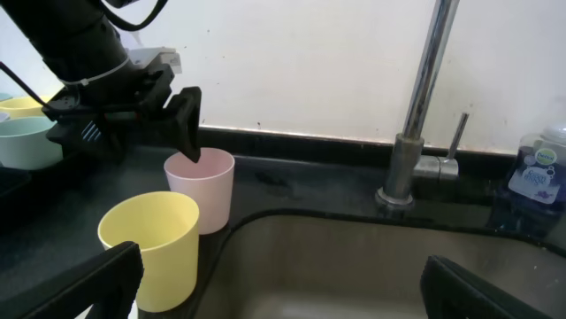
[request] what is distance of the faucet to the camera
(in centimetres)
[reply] 38.3
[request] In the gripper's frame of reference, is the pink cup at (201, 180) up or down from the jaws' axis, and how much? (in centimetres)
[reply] 8.3 down
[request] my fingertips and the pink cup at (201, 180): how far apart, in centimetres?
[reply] 22.2
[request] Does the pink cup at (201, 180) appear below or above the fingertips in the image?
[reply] above
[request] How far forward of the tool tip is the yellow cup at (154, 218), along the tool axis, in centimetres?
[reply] 14.8
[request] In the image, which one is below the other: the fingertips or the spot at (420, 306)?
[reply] the spot at (420, 306)
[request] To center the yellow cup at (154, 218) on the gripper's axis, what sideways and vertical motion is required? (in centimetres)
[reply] 12.6 left and 10.3 down
